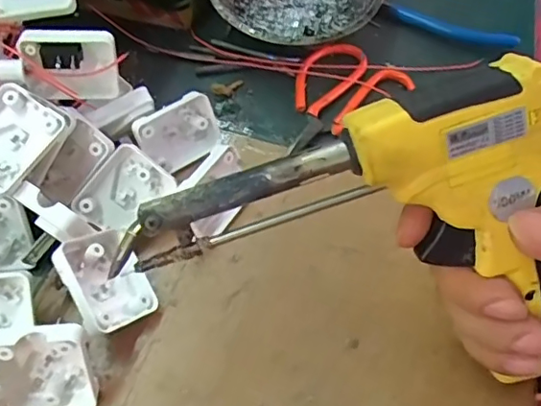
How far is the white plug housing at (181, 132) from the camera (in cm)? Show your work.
Opposite edges: (138, 147), (213, 109)
True size: about 5.2 cm
Apparent size = sqrt((213 - 138)^2 + (147 - 109)^2) = 84 px
Focal length: about 540 px
Distance = focal length * true size / apparent size = 540 * 5.2 / 84 = 33.4 cm
